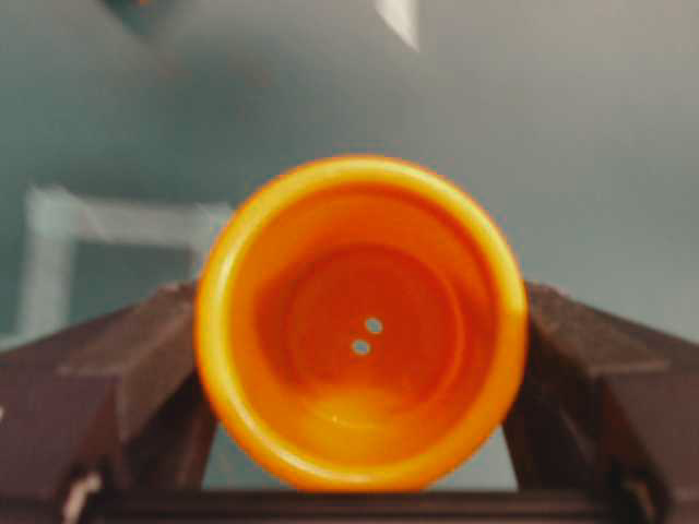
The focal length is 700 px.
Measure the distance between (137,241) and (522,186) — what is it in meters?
0.137

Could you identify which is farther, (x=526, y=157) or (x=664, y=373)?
(x=526, y=157)

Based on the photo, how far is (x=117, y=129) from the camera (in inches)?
9.37

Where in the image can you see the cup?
(360, 321)

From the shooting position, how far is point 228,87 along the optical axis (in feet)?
0.802

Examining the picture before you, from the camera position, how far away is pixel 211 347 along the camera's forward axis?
0.109 m

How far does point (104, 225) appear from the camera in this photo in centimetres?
23.3

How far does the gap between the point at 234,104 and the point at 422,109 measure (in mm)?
67

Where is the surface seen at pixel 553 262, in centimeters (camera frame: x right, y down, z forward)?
(7.7, 0.2, 24.8)

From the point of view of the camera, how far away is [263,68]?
0.247 metres

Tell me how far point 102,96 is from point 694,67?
0.221m

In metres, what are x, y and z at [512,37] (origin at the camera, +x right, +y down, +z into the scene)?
(0.066, -0.082, 0.259)

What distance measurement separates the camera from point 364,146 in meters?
0.247

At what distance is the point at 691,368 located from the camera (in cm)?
8.6

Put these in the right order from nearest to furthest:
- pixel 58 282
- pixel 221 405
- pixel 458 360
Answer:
pixel 221 405, pixel 458 360, pixel 58 282

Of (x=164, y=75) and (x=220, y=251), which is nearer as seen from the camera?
(x=220, y=251)

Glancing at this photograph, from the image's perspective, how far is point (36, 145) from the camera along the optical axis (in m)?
0.234

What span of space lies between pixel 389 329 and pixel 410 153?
0.110 meters
